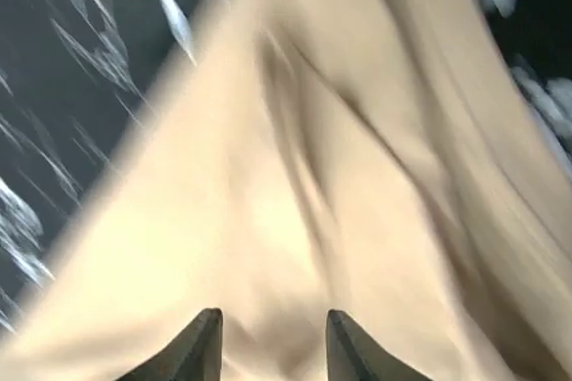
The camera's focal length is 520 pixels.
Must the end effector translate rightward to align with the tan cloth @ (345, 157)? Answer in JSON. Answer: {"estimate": true}
